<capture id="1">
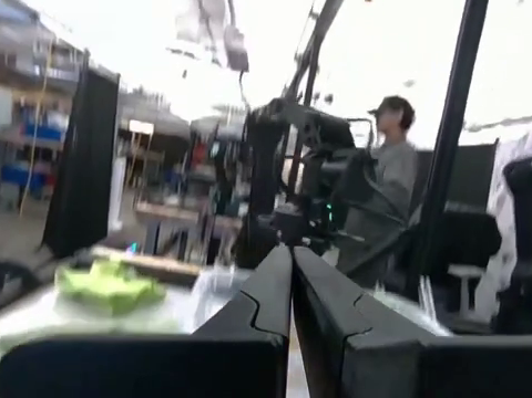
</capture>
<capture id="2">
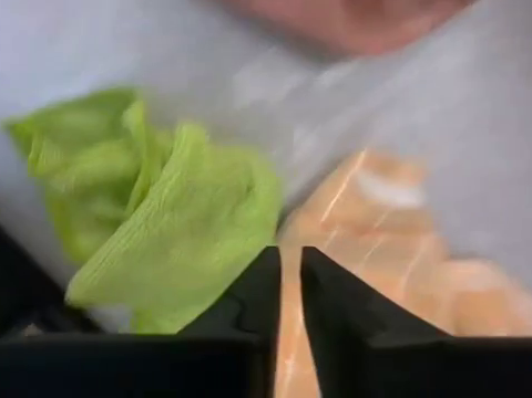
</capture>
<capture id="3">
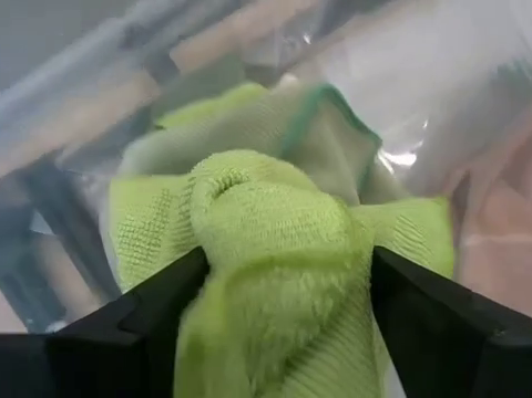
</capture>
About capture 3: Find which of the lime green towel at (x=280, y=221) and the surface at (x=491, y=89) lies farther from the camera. surface at (x=491, y=89)
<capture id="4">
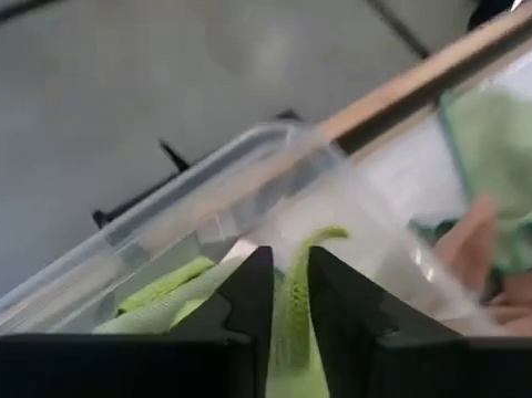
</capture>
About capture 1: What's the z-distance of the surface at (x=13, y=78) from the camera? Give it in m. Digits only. 4.4
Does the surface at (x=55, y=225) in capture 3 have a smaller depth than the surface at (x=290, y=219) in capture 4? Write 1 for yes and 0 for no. 1
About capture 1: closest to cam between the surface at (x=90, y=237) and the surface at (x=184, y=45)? surface at (x=90, y=237)
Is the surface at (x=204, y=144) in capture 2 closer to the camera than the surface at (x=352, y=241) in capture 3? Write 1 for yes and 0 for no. 0
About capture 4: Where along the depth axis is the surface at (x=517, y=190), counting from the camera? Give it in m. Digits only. 0.4
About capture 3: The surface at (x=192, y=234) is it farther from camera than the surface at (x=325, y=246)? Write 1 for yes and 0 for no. 1
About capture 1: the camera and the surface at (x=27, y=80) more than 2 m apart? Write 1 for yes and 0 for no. 1
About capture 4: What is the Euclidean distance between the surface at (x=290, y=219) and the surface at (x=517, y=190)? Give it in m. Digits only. 0.2
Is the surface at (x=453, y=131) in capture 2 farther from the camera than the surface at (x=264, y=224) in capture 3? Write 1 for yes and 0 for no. 1
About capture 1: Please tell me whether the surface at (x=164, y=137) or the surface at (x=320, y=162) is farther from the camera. surface at (x=164, y=137)
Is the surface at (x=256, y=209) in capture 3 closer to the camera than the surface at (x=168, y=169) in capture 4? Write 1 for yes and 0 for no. 1
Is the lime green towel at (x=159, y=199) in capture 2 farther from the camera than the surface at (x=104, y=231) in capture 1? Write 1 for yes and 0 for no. 0
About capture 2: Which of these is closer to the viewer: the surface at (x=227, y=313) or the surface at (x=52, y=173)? surface at (x=227, y=313)
